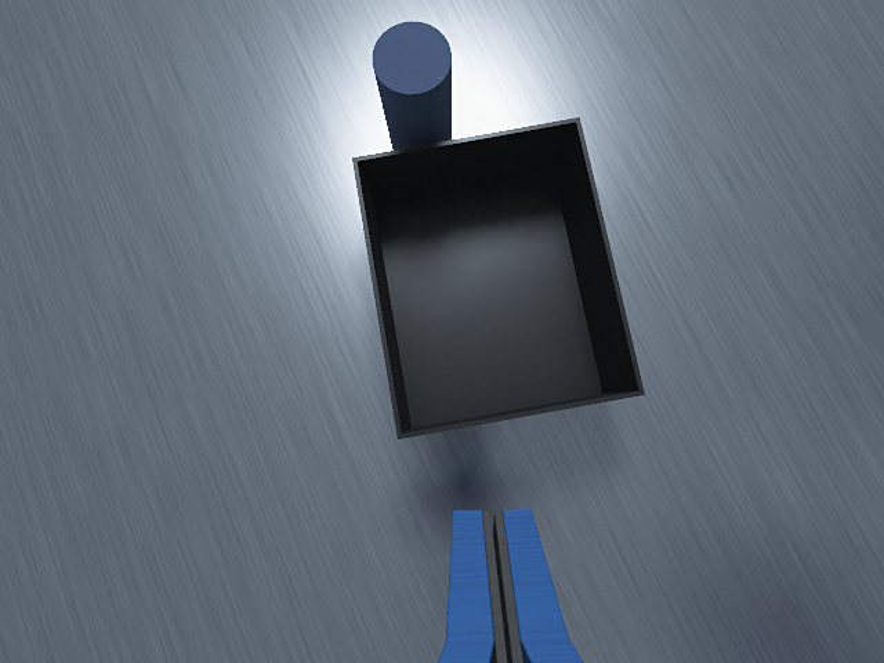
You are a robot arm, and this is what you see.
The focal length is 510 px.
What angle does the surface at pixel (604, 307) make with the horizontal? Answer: ~90 deg
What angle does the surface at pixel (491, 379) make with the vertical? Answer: ~90 deg
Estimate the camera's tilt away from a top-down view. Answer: ~8 deg
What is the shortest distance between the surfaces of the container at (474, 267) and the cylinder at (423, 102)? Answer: ~0.6cm
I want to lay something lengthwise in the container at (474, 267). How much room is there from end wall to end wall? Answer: ~11.0cm
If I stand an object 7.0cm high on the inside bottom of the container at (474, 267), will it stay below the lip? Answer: no
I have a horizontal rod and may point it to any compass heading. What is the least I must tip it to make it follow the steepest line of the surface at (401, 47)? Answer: ~0 deg
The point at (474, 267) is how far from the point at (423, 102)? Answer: ~8.3cm
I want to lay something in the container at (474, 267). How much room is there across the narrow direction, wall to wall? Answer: ~9.0cm
